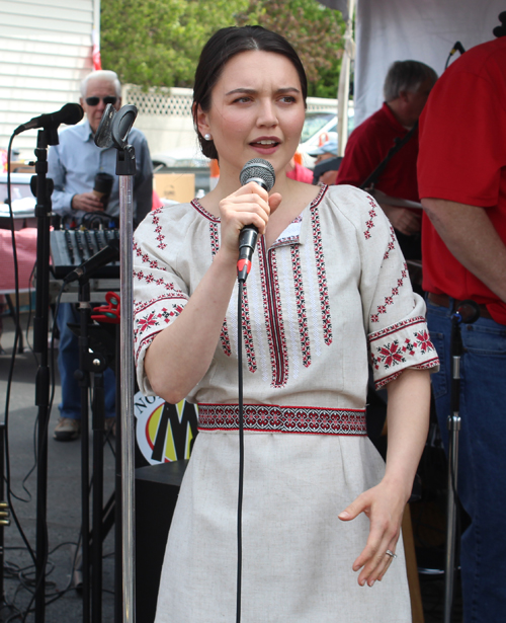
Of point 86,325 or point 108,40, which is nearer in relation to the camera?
point 86,325

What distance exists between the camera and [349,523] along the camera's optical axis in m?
1.24

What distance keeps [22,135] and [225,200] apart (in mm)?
8842

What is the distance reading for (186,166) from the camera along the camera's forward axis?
498 inches

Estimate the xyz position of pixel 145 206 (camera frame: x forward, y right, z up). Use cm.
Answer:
(459, -72, 70)

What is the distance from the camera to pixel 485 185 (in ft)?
6.15

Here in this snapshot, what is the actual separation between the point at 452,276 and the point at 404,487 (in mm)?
1064

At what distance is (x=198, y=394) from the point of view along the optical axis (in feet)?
4.34

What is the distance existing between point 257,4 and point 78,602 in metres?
22.0

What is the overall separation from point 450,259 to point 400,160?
1709 mm

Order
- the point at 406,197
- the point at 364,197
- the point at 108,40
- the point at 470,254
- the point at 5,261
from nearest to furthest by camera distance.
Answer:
the point at 364,197 → the point at 470,254 → the point at 406,197 → the point at 5,261 → the point at 108,40

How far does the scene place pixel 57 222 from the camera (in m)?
2.86

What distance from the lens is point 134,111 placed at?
48.6 inches

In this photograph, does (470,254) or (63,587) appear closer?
(470,254)

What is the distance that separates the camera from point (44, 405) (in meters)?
2.33

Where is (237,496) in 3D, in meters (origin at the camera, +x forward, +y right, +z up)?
(1.24, -0.03, -0.33)

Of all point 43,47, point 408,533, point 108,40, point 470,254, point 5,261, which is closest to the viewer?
point 470,254

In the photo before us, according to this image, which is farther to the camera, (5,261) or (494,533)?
(5,261)

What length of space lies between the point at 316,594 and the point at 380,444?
1.10m

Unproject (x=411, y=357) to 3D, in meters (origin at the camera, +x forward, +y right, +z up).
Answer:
(1.26, 0.29, -0.08)

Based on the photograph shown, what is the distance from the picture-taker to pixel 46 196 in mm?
2350

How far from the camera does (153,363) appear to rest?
1.20 metres

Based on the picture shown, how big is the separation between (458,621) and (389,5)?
3.33m
